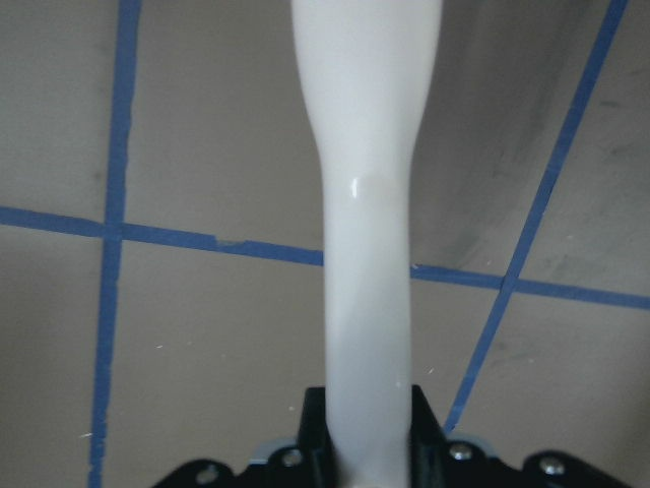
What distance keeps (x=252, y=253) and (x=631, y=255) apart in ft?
0.817

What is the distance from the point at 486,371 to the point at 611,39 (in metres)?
0.220

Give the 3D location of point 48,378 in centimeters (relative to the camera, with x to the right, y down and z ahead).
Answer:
(-16.9, 8.1, 28.6)

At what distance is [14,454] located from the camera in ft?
0.999

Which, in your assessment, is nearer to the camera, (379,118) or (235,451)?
(379,118)

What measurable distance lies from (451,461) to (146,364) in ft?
0.758

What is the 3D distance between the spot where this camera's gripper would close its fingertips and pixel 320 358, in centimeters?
15.0

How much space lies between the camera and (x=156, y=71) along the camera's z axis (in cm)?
22.7

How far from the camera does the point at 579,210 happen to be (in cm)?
29.3

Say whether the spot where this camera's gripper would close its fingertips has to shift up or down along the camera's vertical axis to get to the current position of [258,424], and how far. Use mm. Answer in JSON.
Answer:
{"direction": "down", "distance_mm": 65}

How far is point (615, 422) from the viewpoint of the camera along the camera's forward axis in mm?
377

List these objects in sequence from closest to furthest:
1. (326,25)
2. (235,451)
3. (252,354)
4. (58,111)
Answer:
(326,25) → (58,111) → (252,354) → (235,451)

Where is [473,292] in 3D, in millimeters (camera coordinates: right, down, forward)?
(96, 30, 306)

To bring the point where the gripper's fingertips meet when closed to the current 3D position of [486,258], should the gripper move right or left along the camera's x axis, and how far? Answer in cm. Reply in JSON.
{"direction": "right", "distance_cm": 8.9}

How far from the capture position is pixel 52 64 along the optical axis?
0.219 meters

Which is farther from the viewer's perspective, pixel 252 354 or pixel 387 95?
pixel 252 354

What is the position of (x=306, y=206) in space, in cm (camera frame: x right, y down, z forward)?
(-1.1, -2.2, 26.5)

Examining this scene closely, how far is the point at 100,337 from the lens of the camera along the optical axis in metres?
0.279

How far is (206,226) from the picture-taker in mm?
261

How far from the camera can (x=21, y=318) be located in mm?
268

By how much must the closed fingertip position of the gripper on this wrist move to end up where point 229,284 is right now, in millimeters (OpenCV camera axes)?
(-69, -35, 117)

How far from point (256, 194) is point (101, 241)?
88mm

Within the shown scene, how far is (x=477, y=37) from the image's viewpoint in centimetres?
24.2

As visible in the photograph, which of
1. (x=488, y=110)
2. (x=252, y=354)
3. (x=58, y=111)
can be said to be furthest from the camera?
(x=252, y=354)

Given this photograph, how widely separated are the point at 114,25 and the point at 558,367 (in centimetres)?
35.1

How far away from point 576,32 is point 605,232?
12.7 cm

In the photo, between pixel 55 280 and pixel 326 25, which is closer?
pixel 326 25
